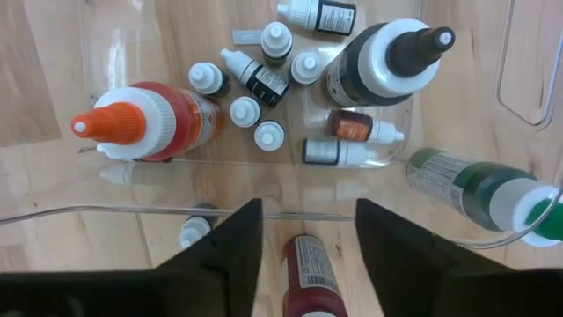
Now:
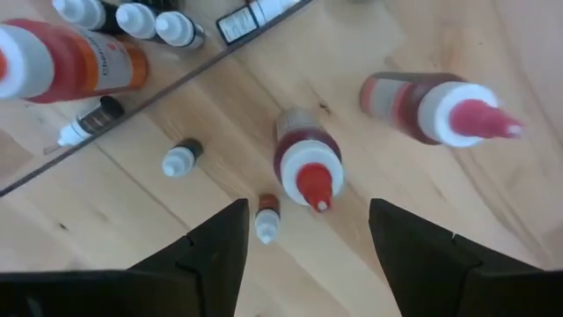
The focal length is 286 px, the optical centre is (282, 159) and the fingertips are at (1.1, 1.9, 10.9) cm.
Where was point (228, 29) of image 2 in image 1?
[311, 153]
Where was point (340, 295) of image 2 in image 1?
out of view
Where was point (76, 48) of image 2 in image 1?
[191, 115]
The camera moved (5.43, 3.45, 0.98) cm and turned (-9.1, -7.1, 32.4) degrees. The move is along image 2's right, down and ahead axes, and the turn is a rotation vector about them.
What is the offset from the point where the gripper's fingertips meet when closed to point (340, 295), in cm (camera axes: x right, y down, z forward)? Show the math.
Match in image 1: out of view, so can't triangulate
Depth ≈ 26.8 cm
Right of the camera = (x − centre x) × depth / focal length = (340 − 282) × 26.8 / 286 = 5.4 cm
Down from the camera = (y − centre y) × depth / focal length = (295 − 159) × 26.8 / 286 = 12.7 cm
From the fingertips = (right, down, depth) − fingertips = (5.4, 12.7, 26.8) − (1.1, 1.9, 10.9) = (4.3, 10.8, 15.9) cm
Between the fingers? no
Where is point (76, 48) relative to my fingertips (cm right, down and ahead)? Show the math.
Match in image 1: (191, 115)
Lens distortion: small
With the camera's turn undone = (191, 115) rotated by (9.1, 7.1, -32.4) degrees = (204, 118)
Shift in x = 204 − 76 = 128 px
Pixels from centre = 204 − 282 = -78 px
Depth = (focal length × move right − pixels from centre × move ahead) / shift = (286 × 5.43 − (-78) × 0.98) / 128 = (1552.98 − (-76.44)) / 128 = 1629.42 / 128 = 12.7 cm
Right of the camera ≈ -9.3 cm
Down from the camera ≈ -5.0 cm
From the fingertips = (right, down, depth) − fingertips = (-9.3, -5.0, 12.7) − (1.1, 1.9, 10.9) = (-10.4, -6.9, 1.8) cm
Between the fingers? no
